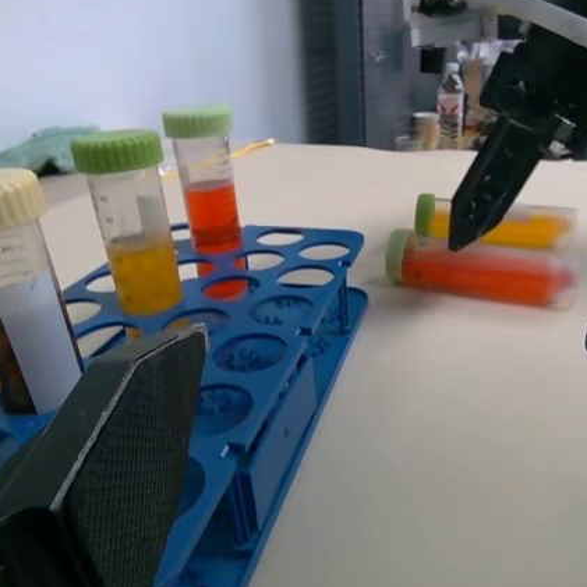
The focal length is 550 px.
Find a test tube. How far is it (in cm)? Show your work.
Position in the image: (492, 272)
Opposite edges: (386, 256), (575, 282)
Apparent span = √((575 − 386)² + (282 − 256)²) = 191 px
Actual span ≈ 11.5 cm
Depth = focal length × actual span ÷ apparent span = 550 × 11.5 ÷ 191 = 33.1 cm
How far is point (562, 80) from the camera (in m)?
0.260
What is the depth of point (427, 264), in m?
0.346
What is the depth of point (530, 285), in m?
0.326
